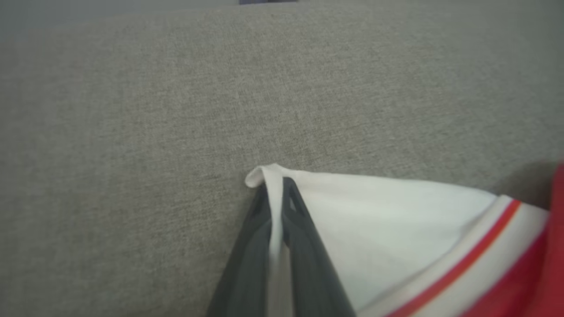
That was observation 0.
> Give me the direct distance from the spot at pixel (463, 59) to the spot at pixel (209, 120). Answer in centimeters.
~20.1 cm
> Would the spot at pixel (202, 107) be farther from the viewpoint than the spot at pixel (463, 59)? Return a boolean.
False
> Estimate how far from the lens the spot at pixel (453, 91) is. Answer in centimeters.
Estimated at 14.5 cm.
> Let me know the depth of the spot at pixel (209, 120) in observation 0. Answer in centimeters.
The spot at pixel (209, 120) in observation 0 sits about 11.3 cm away.
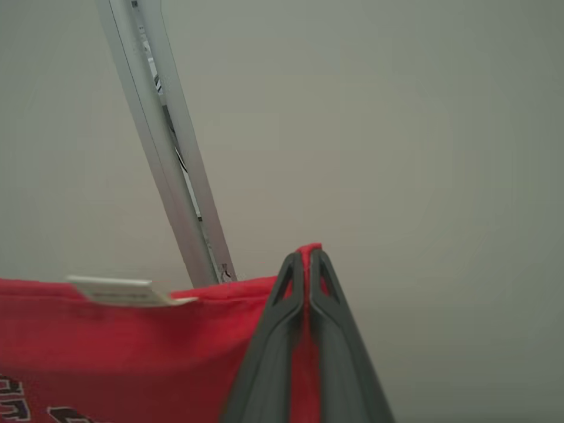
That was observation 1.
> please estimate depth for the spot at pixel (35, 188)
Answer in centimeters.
44.0 cm, roughly.
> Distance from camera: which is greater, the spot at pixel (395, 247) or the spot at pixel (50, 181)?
Probably the spot at pixel (50, 181).
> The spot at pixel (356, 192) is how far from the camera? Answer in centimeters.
The depth is 35.1 cm.
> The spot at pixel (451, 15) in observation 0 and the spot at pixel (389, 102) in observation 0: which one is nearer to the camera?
The spot at pixel (389, 102) in observation 0, I think.
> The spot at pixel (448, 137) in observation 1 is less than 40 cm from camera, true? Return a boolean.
True
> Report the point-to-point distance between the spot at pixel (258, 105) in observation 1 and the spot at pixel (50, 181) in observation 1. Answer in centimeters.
They're about 32.3 cm apart.
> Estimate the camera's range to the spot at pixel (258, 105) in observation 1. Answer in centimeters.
Approximately 34.6 cm.
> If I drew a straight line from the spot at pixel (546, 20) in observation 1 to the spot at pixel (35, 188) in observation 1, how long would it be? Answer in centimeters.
I get 65.5 cm.
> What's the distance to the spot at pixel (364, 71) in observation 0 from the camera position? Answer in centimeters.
Estimated at 14.7 cm.
